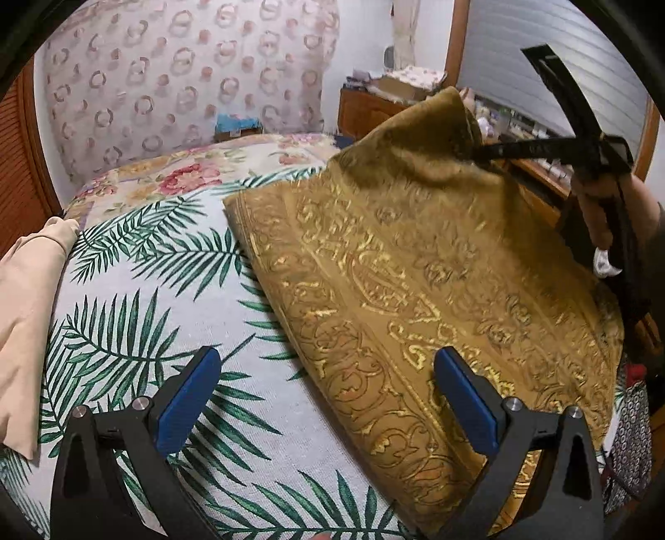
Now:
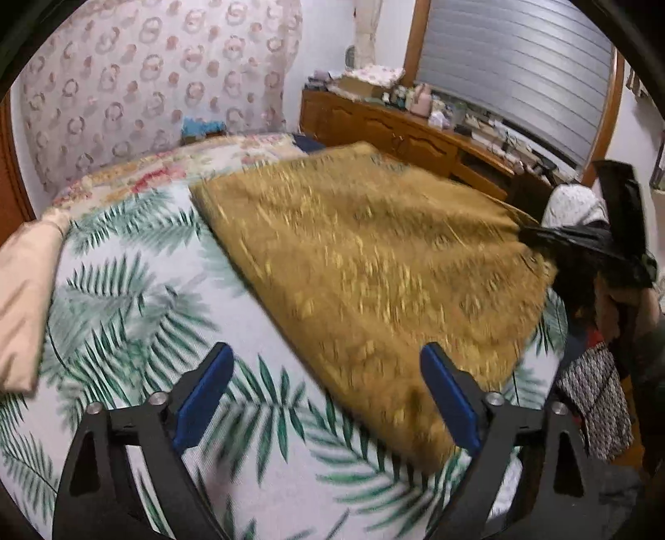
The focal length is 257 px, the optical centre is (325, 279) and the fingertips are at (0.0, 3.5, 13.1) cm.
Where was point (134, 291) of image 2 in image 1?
[148, 349]
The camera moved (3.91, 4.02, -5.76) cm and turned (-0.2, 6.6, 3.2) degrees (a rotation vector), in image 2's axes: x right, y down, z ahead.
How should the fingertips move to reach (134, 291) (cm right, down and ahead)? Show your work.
Same point in image 1: (148, 349)
Lens distortion: too large to triangulate
Depth by eye: about 17.3 cm
Right of the camera: about -16.2 cm
Down from the camera: about 1.1 cm
Offset = (right, down, depth) - fingertips = (-16.2, 1.1, 17.3) - (0.0, 3.5, 13.1) = (-16.2, -2.4, 4.2) cm
Between the fingers? no
